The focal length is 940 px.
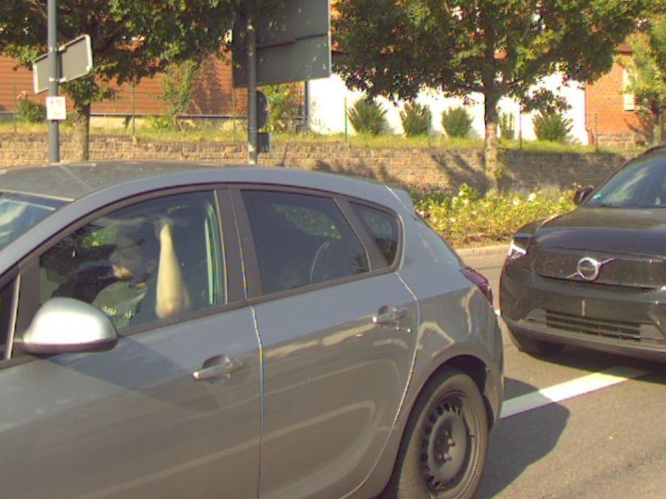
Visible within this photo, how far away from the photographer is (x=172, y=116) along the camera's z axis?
26.7 m

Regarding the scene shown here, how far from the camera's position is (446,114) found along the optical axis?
3268 cm

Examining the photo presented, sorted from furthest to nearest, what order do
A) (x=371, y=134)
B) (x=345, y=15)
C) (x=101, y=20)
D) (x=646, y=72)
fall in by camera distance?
(x=646, y=72)
(x=371, y=134)
(x=345, y=15)
(x=101, y=20)

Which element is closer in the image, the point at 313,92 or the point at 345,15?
the point at 345,15

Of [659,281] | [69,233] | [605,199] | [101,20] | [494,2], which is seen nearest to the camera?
[69,233]

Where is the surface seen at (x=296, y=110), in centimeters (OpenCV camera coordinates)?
(-120, -426, 2971)

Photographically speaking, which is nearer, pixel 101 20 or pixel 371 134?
pixel 101 20

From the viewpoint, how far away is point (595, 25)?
22.0 m

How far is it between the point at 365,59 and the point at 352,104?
34.0ft

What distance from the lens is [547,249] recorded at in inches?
273

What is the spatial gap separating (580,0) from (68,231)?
17292 mm

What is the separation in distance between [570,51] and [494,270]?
58.6 feet

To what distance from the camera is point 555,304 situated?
271 inches

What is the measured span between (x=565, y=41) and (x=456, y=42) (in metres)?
2.78

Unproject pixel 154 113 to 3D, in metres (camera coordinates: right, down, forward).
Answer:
(-5.27, -3.87, 27.20)

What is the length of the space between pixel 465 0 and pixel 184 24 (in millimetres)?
6377

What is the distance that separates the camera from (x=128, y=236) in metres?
3.33

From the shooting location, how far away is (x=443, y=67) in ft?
61.6

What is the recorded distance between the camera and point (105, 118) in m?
26.3

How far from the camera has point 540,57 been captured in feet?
65.2

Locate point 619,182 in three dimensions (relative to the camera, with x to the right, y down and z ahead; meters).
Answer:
(2.36, -0.57, 8.35)

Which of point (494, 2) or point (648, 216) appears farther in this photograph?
point (494, 2)

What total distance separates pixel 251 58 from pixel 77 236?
1267 cm
